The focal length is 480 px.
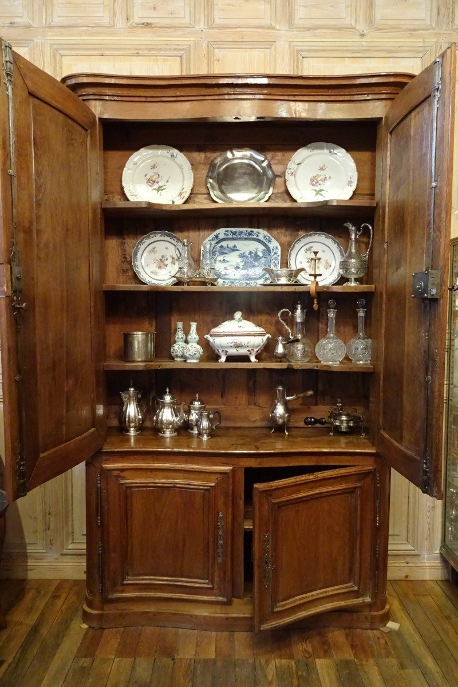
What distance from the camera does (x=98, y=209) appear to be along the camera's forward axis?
1.99m

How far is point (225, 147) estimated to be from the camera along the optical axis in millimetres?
2252

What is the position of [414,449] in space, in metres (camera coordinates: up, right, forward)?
(-0.36, 0.64, 1.67)

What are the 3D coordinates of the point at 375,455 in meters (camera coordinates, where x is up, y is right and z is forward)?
(-0.47, 0.61, 2.01)

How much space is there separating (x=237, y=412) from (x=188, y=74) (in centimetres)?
158

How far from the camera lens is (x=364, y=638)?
2.00 m

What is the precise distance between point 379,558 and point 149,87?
2154 mm

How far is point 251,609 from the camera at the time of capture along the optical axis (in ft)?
6.63

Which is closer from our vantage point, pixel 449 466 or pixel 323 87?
pixel 323 87

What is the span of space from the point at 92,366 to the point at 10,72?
1.03 m

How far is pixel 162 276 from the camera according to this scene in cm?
226

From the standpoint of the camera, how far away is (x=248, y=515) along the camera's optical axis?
2.10 meters

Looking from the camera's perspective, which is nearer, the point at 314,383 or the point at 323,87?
the point at 323,87

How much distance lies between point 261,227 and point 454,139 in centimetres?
103

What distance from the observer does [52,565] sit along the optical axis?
2432mm

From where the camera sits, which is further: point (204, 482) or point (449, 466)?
point (449, 466)

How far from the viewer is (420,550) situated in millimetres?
2416

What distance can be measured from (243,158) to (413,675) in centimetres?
219

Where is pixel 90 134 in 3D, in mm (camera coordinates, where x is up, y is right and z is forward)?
(819, -545, 1903)

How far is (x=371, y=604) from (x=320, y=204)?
1697mm

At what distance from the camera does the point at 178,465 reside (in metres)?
1.98
